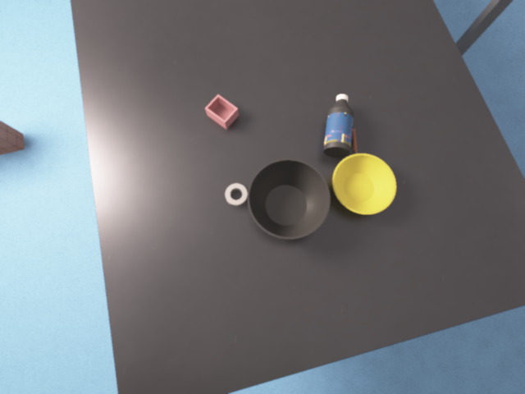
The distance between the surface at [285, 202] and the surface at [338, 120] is 25.0 centimetres.
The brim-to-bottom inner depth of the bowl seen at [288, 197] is 7.7 centimetres.
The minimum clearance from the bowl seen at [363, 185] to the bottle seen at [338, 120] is 0.8 centimetres.
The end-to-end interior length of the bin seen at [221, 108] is 6.1 centimetres.
